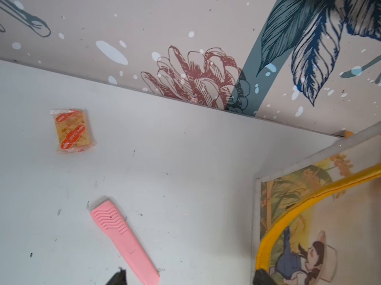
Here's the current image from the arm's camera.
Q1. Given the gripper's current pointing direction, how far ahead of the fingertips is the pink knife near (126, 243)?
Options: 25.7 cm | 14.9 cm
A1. 14.9 cm

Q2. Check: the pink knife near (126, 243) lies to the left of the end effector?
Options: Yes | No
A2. Yes

